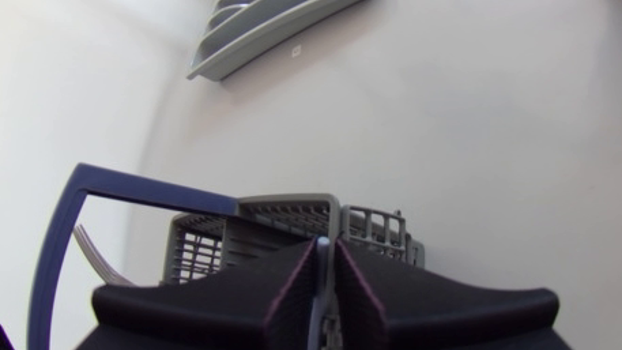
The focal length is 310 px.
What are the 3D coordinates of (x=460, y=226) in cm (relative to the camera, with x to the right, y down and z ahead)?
(10.4, 3.7, 19.6)

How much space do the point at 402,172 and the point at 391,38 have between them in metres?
0.151

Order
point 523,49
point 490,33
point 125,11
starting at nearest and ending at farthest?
point 523,49, point 490,33, point 125,11

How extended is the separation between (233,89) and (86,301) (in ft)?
1.805

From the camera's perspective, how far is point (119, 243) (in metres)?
0.596

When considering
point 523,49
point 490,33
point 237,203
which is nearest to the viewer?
point 237,203

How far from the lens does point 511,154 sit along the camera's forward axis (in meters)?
0.186

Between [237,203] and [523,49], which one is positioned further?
[523,49]

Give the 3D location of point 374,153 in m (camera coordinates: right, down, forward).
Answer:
(0.055, -0.019, 0.264)

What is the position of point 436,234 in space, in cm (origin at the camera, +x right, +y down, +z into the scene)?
(8.9, 4.4, 20.6)

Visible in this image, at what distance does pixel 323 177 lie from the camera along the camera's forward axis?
0.960 feet

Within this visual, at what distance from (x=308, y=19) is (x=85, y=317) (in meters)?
0.720

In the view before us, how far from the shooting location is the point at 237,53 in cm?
44.3

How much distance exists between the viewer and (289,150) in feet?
1.106

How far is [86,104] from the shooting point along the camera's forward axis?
1.886ft

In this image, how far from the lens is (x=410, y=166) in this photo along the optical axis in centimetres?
23.7

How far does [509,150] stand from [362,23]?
0.231 meters

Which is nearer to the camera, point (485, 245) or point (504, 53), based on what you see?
point (485, 245)

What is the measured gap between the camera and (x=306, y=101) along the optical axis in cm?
34.5

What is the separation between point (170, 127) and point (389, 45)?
0.502 m

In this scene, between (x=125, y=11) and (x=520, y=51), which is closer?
(x=520, y=51)

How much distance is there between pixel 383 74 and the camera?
0.286 m

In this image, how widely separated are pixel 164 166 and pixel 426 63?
0.515 m
